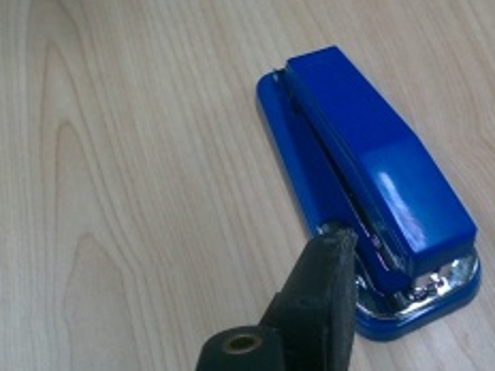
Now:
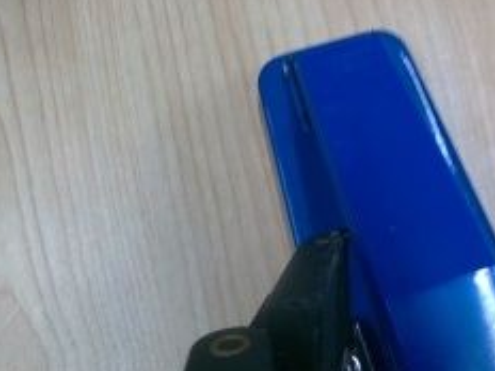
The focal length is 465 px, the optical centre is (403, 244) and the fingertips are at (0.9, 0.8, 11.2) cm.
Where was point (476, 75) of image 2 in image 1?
[400, 80]
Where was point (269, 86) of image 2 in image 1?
[265, 92]
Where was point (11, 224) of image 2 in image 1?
[88, 193]
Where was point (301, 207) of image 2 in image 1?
[301, 179]
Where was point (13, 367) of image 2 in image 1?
[98, 284]
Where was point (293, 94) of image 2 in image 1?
[282, 91]
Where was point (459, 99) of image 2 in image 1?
[391, 94]
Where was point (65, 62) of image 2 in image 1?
[117, 91]
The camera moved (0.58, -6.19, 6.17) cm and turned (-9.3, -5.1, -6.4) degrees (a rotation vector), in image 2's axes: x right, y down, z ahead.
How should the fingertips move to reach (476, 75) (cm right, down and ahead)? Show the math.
Same point in image 1: (400, 80)
Lens distortion: small
With the camera's turn undone = (400, 80) rotated by (9.3, 5.1, 6.4) degrees = (467, -9)
Disparity in y = -9 - 75 = -84 px
Pixels from centre = -9 - 244 = -253 px
Depth = (focal length * move down - pixels from centre * move ahead) / disparity = (465 * (-6.19) - (-253) * 6.17) / (-84) = (-2878.35 - (-1561.01)) / (-84) = -1317.34 / (-84) = 15.7 cm
Right of the camera = (x - centre x) * depth / focal length = (476 - 403) * 15.7 / 465 = 2.5 cm
Down from the camera = (y - centre y) * depth / focal length = (75 - 244) * 15.7 / 465 = -5.7 cm
Offset = (right, down, depth) - fingertips = (2.5, -5.7, 15.7) - (0.9, 0.8, 11.2) = (1.6, -6.5, 4.5) cm
Between the fingers? no
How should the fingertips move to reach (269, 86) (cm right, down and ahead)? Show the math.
Same point in image 1: (265, 92)
Lens distortion: small
With the camera's turn undone = (265, 92) rotated by (9.3, 5.1, 6.4) degrees = (324, -6)
Disparity in y = -6 - 86 = -92 px
Pixels from centre = -6 - 244 = -250 px
Depth = (focal length * move down - pixels from centre * move ahead) / disparity = (465 * (-6.19) - (-250) * 6.17) / (-92) = (-2878.35 - (-1542.5)) / (-92) = -1335.85 / (-92) = 14.5 cm
Right of the camera = (x - centre x) * depth / focal length = (269 - 403) * 14.5 / 465 = -4.2 cm
Down from the camera = (y - centre y) * depth / focal length = (86 - 244) * 14.5 / 465 = -4.9 cm
Offset = (right, down, depth) - fingertips = (-4.2, -4.9, 14.5) - (0.9, 0.8, 11.2) = (-5.1, -5.7, 3.3) cm
Between the fingers? no
